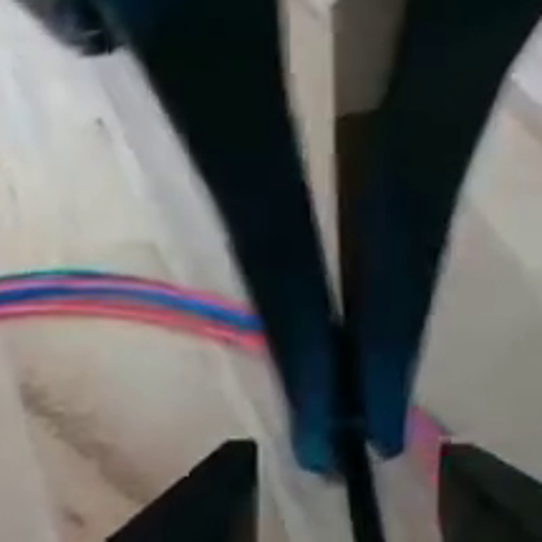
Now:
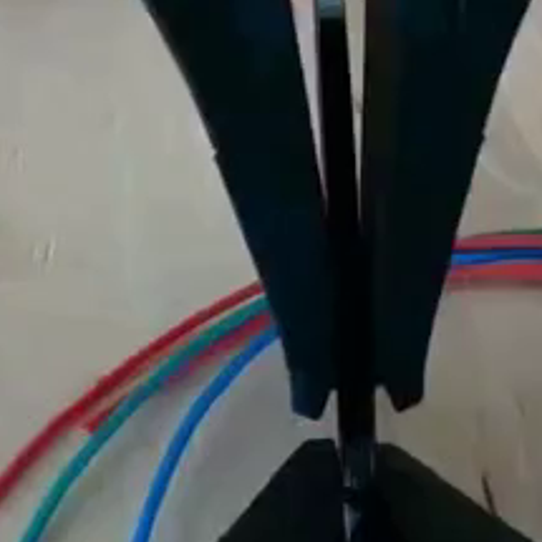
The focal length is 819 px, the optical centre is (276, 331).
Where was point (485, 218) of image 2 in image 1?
out of view
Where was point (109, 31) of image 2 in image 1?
out of view
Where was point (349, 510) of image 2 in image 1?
on the gripper
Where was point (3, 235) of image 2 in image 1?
out of view
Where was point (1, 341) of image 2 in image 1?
out of view
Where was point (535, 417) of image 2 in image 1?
out of view
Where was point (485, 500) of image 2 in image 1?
out of view
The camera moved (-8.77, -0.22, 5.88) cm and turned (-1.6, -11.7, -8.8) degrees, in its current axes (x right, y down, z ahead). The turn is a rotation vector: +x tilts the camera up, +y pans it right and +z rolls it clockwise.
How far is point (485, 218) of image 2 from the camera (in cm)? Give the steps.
Match in image 1: out of view, so can't triangulate
Depth by eye: about 17.1 cm
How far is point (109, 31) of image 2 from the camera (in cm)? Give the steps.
Match in image 1: out of view, so can't triangulate
Depth by eye: about 21.7 cm
